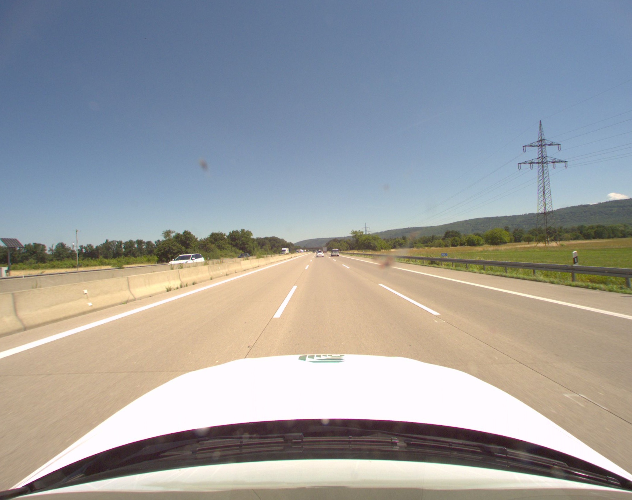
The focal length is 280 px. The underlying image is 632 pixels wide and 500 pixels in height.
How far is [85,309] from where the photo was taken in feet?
24.7

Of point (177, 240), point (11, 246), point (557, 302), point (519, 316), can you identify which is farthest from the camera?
point (177, 240)

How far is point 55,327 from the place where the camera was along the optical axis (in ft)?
20.3

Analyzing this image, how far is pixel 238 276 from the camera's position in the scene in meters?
18.3

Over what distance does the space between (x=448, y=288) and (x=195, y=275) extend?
11.9m

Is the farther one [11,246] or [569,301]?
[11,246]

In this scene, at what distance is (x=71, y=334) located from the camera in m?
5.58

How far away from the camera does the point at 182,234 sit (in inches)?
2851

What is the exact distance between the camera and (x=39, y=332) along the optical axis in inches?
226

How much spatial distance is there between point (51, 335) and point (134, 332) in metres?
1.65

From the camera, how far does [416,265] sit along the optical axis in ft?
81.3

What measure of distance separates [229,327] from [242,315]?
3.87ft

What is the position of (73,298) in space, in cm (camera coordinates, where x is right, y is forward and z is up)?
(-625, 732, -124)

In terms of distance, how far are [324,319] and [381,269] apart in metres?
15.5

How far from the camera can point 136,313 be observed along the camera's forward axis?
7.45m

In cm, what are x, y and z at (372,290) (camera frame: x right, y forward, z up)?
(209, 1043, -148)

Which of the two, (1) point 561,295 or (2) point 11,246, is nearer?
(1) point 561,295

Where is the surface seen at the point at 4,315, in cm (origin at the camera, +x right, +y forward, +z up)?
(-626, 572, -130)

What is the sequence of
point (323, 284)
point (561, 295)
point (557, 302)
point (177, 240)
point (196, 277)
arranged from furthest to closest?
point (177, 240) > point (196, 277) > point (323, 284) > point (561, 295) > point (557, 302)

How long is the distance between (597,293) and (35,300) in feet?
50.6

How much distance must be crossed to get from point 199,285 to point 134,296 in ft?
13.9

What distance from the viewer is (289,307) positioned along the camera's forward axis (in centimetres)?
773

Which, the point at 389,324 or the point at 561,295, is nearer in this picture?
the point at 389,324
